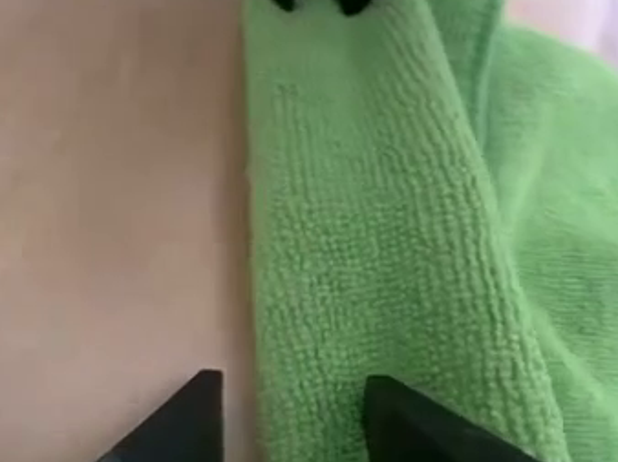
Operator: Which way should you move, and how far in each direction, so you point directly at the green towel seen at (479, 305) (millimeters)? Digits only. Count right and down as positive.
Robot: (35, -19)
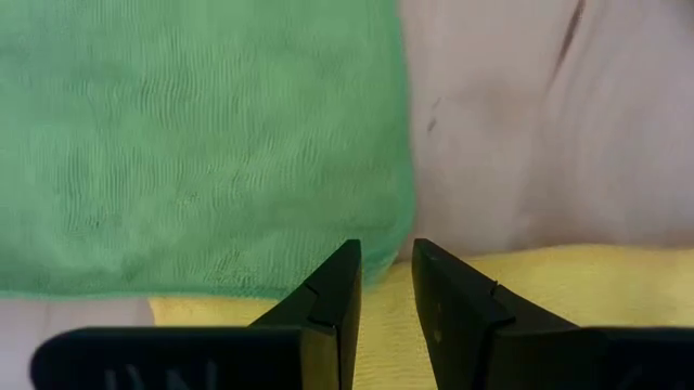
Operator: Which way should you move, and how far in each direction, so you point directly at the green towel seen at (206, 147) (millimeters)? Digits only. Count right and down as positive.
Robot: (-67, -27)
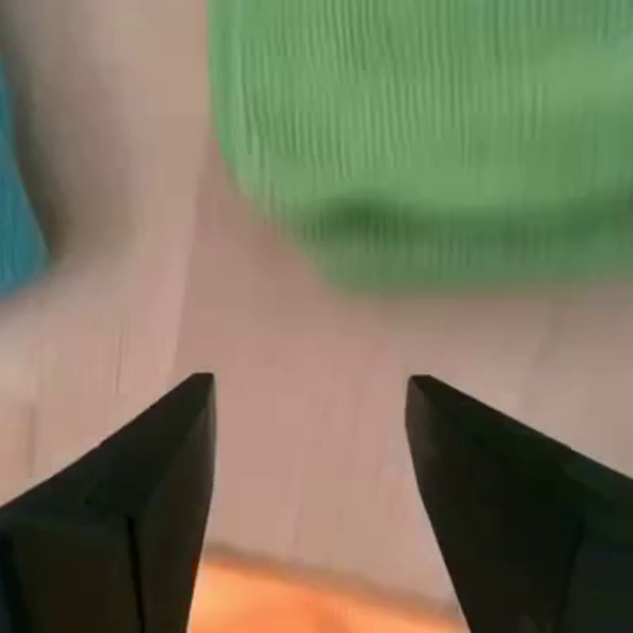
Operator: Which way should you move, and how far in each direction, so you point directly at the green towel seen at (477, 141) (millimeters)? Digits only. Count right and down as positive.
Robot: (40, -48)
